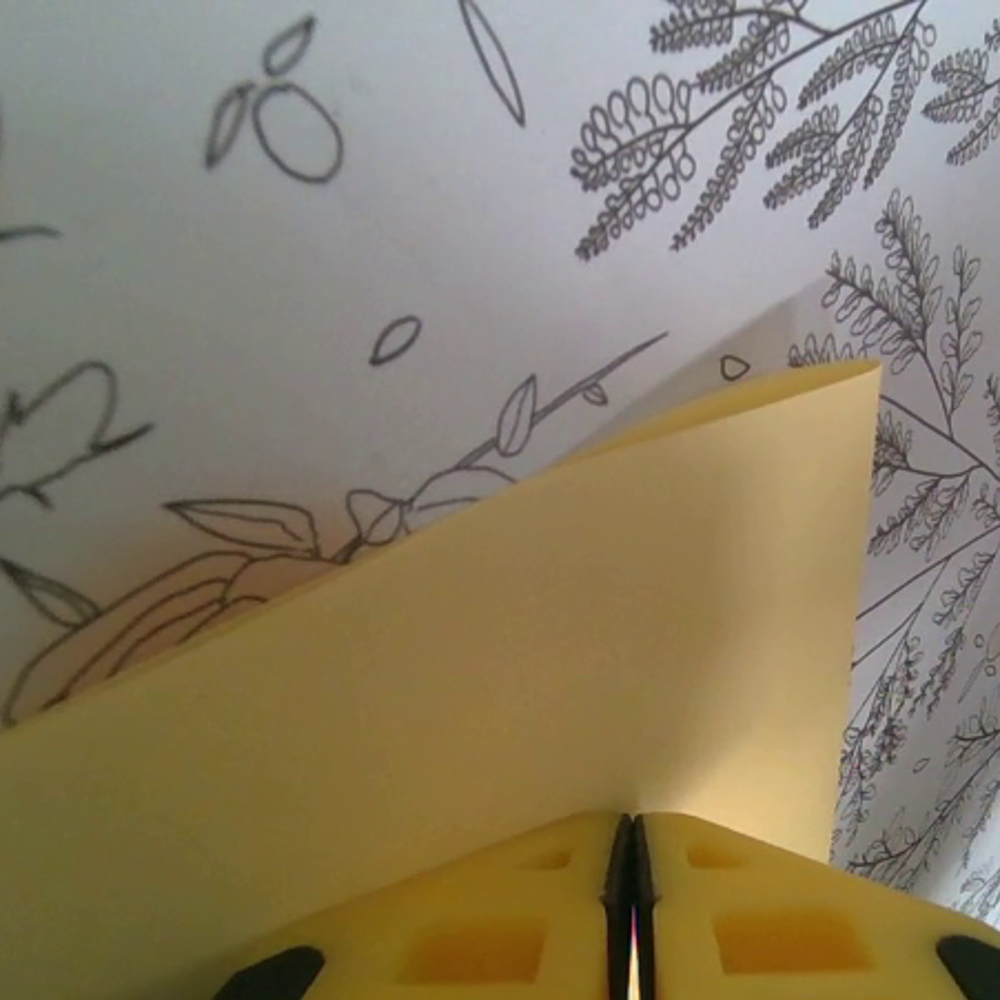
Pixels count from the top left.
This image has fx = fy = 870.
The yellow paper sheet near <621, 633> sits 2.8 cm from the gripper's fingertips.
